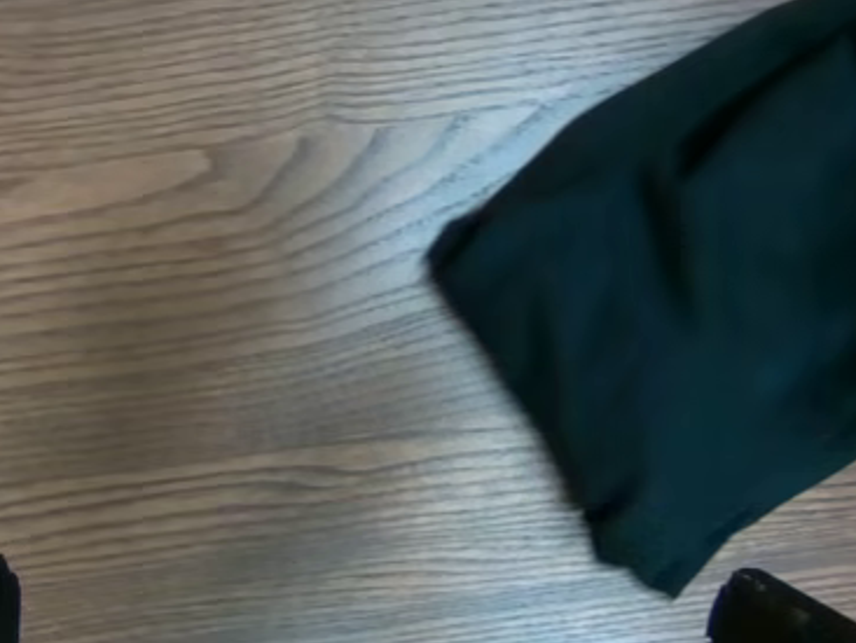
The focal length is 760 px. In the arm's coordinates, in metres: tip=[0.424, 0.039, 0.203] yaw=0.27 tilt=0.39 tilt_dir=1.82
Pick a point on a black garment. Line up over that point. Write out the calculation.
Black garment: at (784, 270)
Where the gripper would land: (362, 379)
Offset right in the image ~ 0.168 m
Offset up in the image ~ 0.046 m
Image right, in the arm's axes = (cos(yaw), sin(yaw)) = (cos(0.27), sin(0.27)) = (0.964, 0.267)
Image up, in the arm's axes = (-sin(yaw), cos(yaw)) = (-0.267, 0.964)
Move = offset right * image right + offset up * image up = 0.168 * (0.964, 0.267) + 0.046 * (-0.267, 0.964) = (0.150, 0.089) m
New position = tip + move = (0.424, 0.039) + (0.150, 0.089) = (0.574, 0.128) m
Length of the move = sqrt(0.150**2 + 0.089**2) = 0.174 m
Lined up before the move (within 0.02 m)? 0.174 >= 0.02, so no
